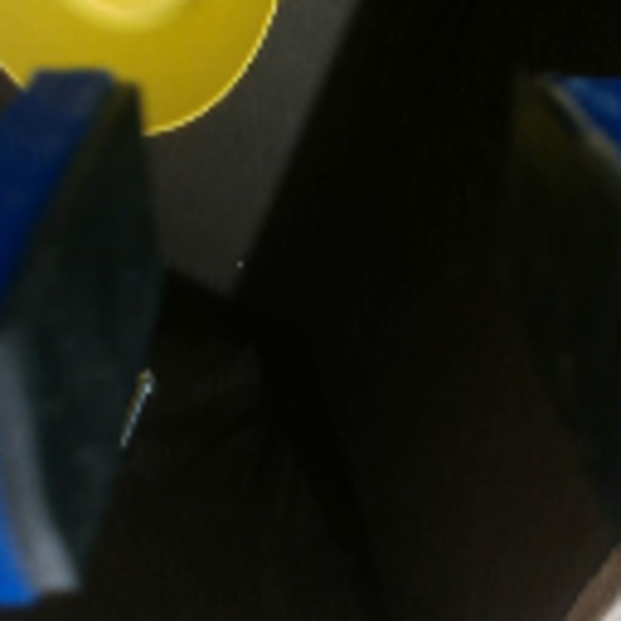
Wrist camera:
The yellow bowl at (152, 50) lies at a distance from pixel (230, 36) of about 2.4 inches.
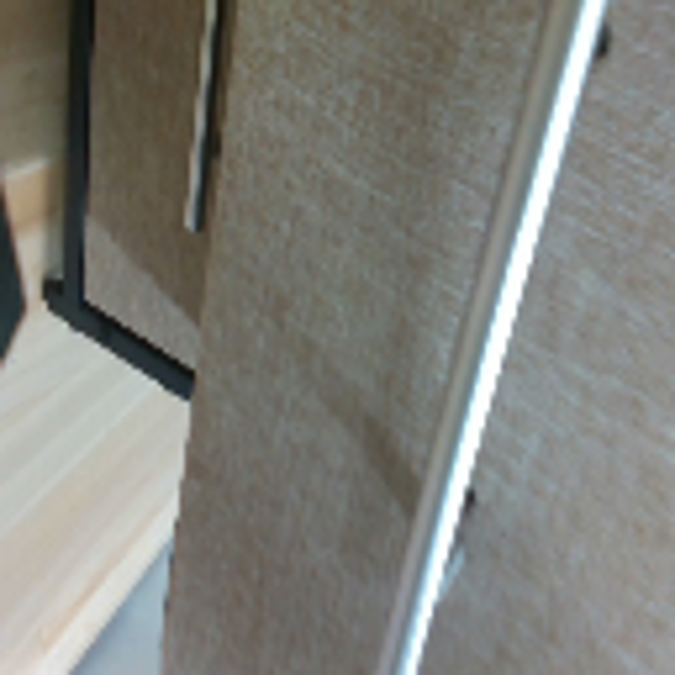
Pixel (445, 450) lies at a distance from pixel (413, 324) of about 1.6 inches.
